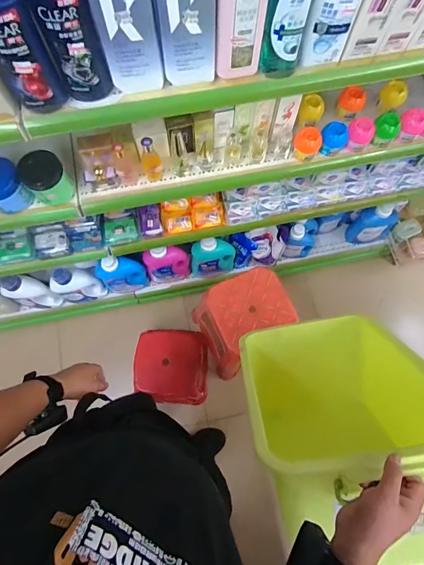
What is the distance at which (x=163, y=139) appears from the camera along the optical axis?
0.827 meters

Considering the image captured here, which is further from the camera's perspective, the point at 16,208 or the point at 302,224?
the point at 302,224

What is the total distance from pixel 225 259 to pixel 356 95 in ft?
2.408

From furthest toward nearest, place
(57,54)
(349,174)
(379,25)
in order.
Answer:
(349,174)
(379,25)
(57,54)

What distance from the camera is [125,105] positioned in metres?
0.630

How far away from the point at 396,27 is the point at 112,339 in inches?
63.73

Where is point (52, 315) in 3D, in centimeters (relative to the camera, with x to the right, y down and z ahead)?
(-76.5, 15.9, 162.3)

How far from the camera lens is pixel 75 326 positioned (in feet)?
5.637

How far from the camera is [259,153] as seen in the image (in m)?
0.874

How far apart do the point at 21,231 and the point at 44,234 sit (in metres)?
0.108

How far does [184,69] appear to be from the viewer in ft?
1.843

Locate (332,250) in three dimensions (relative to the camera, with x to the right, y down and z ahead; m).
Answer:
(0.579, -0.153, 1.626)

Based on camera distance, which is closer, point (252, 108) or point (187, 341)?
point (252, 108)

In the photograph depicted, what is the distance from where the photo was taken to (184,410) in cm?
151.8

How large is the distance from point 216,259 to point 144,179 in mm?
575

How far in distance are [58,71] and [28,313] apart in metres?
1.282

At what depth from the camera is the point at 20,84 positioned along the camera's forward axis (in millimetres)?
516

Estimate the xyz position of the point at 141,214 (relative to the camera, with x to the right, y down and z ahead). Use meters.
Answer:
(-0.234, -0.226, 1.116)

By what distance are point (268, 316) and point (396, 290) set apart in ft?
3.781

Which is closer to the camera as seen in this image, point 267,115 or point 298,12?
point 298,12

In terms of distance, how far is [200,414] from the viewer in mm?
1527

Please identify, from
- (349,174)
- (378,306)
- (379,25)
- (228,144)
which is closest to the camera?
(379,25)

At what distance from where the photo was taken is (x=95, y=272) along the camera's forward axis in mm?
1337
